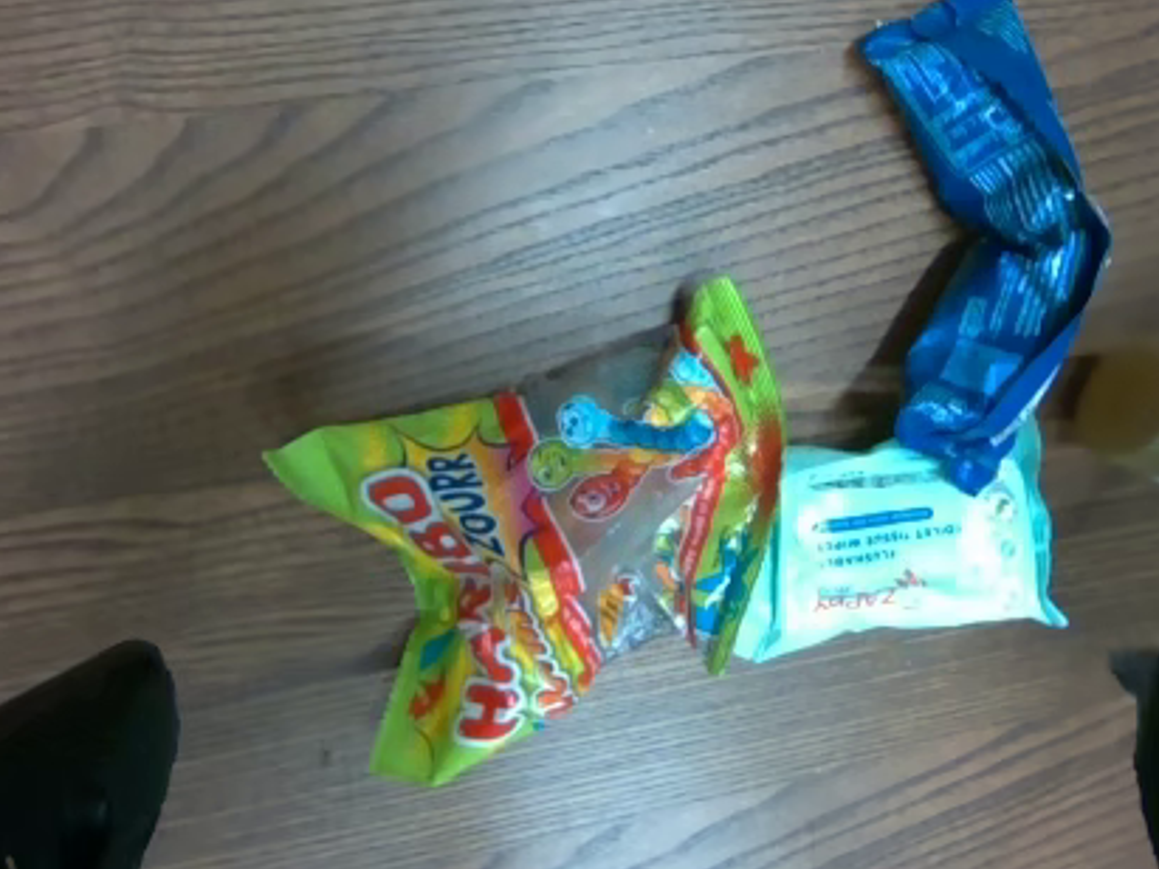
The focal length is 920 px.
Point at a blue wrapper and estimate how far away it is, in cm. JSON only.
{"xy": [957, 60], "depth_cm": 31.6}
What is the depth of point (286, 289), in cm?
31.0
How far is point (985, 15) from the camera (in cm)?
32.3
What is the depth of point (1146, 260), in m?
0.372
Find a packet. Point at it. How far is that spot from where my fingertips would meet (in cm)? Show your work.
Where the fingertips would meet: pixel (635, 696), depth ≈ 9.5 cm
Packet: pixel (900, 554), depth ≈ 33.1 cm
Forward = object depth − fingertip depth = 33.1 − 9.5 = 23.6 cm
Right of the fingertips ≈ 9.4 cm
Down from the fingertips ≈ 3.2 cm
Straight-line distance = √(forward² + right² + down²) = √(23.6² + 9.4² + 3.2²) = 25.6 cm
